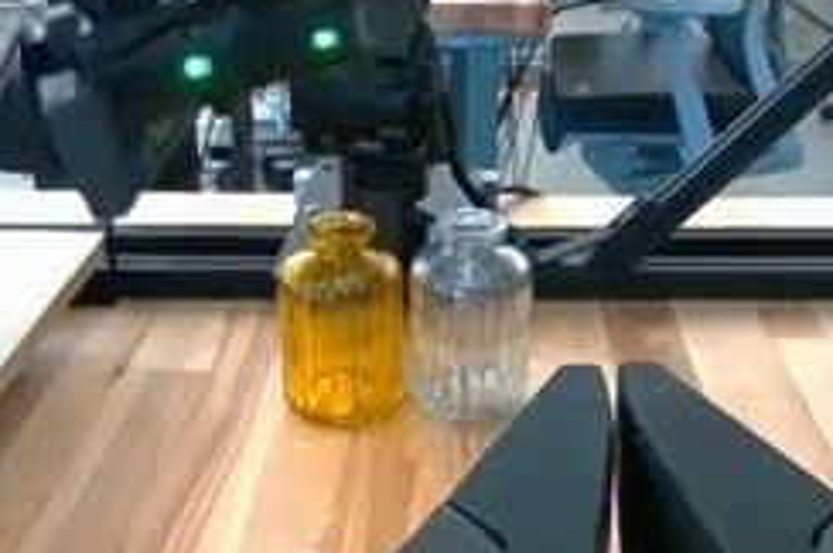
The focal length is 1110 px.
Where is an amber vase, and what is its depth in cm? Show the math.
Pixel: (343, 312)
Endpoints: (339, 213), (339, 424)
Apparent size = 424 − 213 = 211 px
Real size ≈ 10.5 cm
Distance from the camera = focal length × real size / apparent size = 1110 × 10.5 / 211 = 55.2 cm
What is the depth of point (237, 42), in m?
0.49
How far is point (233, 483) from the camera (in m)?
0.50
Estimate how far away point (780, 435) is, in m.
0.55
